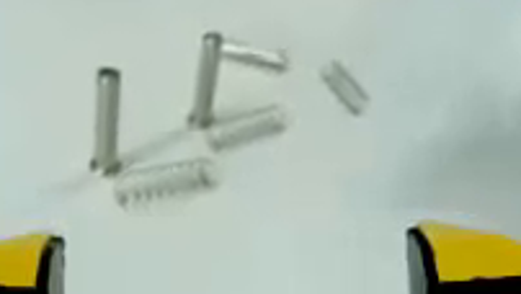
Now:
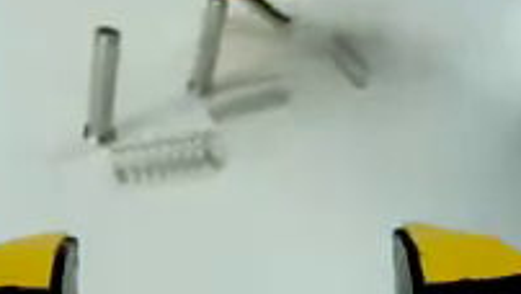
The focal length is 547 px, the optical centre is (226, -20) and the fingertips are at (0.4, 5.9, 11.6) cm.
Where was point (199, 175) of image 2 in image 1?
[194, 195]
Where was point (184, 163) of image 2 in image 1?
[180, 185]
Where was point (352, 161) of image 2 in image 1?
[346, 184]
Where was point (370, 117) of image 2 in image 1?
[367, 142]
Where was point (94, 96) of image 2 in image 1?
[98, 132]
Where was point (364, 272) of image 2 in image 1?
[367, 288]
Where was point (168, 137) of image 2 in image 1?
[167, 164]
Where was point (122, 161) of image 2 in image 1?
[123, 186]
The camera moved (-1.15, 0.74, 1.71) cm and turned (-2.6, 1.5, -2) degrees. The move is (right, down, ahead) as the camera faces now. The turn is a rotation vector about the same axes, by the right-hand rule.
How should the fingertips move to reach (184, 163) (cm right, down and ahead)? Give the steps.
Match in image 1: (180, 185)
Lens distortion: too large to triangulate
Depth by eye ~ 24.8 cm
Right of the camera ~ -2.0 cm
Down from the camera ~ 8.7 cm
Offset = (right, down, depth) - fingertips = (-2.0, 8.7, 24.8) - (0.4, 5.9, 11.6) = (-2.4, 2.8, 13.2) cm
Between the fingers? no
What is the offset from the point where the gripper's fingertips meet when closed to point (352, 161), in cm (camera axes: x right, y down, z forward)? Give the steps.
Match in image 1: (346, 184)
Lens distortion: large, but it has little effect on this depth
With the camera's turn undone = (346, 184) rotated by (2.6, -1.5, 2) degrees = (323, 159)
Shift in x = 323 - 352 = -29 px
Pixels from centre = 323 - 226 = 97 px
Depth = (focal length * move right - pixels from centre * move ahead) / shift = (547 * (-1.15) - 97 * 1.71) / (-29) = (-629.05 - 165.87) / (-29) = -794.92 / (-29) = 27.4 cm
Right of the camera ~ 6.7 cm
Down from the camera ~ 9.6 cm
Offset = (right, down, depth) - fingertips = (6.7, 9.6, 27.4) - (0.4, 5.9, 11.6) = (6.3, 3.7, 15.8) cm
Between the fingers? no
